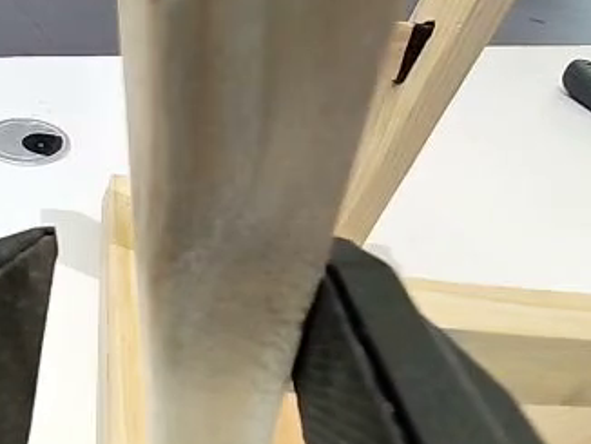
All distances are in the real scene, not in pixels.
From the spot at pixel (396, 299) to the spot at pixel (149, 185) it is 3 centimeters.
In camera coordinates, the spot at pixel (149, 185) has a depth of 6 centimeters.
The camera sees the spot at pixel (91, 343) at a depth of 22 centimeters.
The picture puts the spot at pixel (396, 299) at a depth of 7 centimeters.
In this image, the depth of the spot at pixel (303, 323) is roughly 8 centimeters.
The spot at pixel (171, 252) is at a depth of 6 centimeters.
